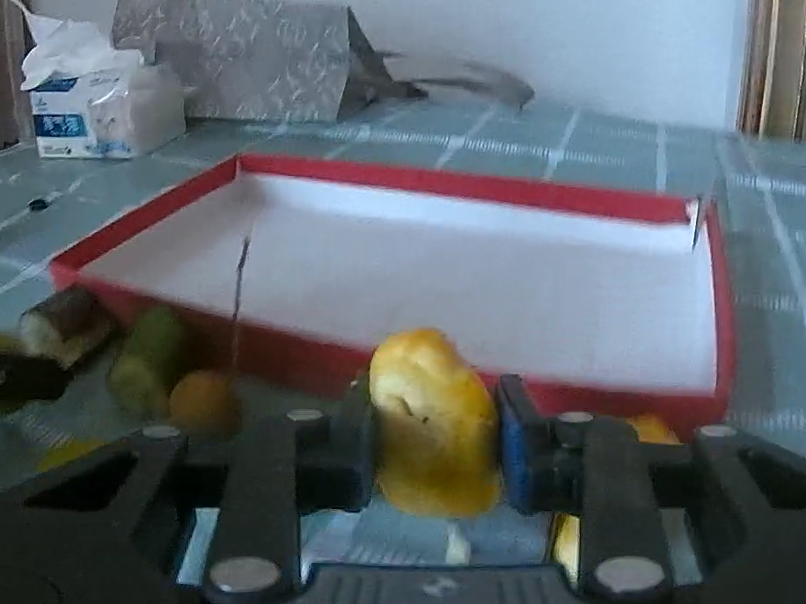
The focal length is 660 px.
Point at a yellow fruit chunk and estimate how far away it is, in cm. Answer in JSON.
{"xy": [435, 426], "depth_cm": 11.7}
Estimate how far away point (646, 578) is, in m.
0.056
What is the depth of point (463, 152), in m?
0.559
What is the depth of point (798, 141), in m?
0.627
